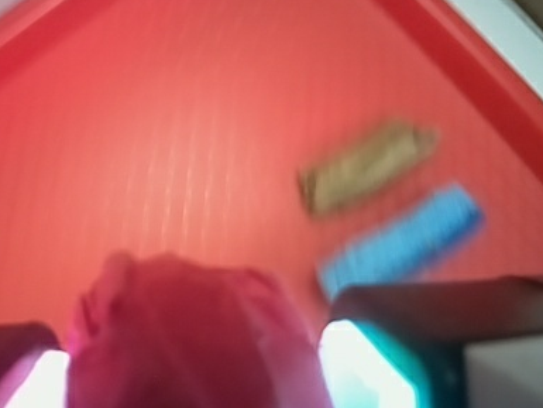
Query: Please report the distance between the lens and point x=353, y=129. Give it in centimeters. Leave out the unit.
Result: 21.4
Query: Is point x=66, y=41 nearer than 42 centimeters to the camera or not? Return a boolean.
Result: True
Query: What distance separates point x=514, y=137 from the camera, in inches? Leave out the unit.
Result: 8.8
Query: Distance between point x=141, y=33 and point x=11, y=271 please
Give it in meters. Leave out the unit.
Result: 0.118
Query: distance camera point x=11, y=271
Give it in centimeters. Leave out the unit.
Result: 18.0
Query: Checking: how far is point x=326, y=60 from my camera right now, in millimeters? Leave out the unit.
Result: 215
